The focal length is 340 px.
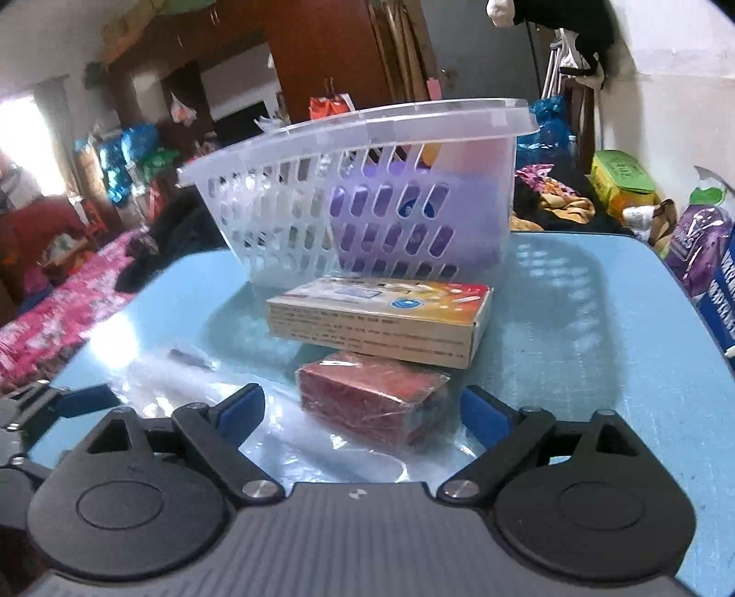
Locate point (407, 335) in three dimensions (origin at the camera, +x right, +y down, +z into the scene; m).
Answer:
(0.019, 0.011, 0.151)

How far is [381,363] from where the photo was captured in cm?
15.2

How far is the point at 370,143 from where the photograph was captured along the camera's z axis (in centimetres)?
16.5

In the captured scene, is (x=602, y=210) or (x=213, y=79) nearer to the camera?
(x=602, y=210)

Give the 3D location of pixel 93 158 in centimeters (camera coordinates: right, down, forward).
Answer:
(-256.2, -143.9, 224.8)

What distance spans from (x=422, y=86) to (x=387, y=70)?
1.245 feet

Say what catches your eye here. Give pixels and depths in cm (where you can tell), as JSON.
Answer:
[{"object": "flat carton", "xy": [381, 322], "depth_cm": 15.5}, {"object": "purple packet", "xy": [698, 244]}, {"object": "red wrapped block", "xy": [372, 397], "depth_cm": 12.7}, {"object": "translucent slotted basket", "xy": [359, 133], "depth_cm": 16.5}]

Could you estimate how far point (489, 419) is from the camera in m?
0.10

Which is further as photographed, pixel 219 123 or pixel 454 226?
pixel 219 123

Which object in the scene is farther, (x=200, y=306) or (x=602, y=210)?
(x=602, y=210)

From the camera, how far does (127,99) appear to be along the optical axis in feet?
7.41

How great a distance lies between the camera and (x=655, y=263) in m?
0.22

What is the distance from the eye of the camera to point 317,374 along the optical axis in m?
0.14

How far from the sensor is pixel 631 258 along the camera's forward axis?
0.756ft

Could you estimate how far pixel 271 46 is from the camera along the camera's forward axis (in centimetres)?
185.1

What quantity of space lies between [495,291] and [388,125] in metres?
0.14

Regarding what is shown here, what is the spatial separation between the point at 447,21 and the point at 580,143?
4.805ft

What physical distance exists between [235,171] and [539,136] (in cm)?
140.7
